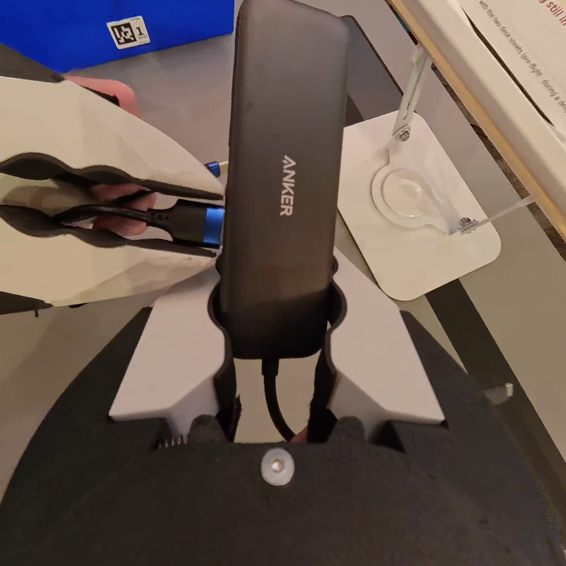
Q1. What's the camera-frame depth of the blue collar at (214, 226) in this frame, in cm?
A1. about 8.9 cm

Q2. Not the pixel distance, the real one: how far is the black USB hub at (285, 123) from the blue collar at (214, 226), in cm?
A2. about 4.1 cm

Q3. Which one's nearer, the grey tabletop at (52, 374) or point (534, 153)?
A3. point (534, 153)

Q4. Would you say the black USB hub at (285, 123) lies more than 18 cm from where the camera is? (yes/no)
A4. no

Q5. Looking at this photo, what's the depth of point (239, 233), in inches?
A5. about 3.5 in

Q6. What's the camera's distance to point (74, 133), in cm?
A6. about 8.1 cm

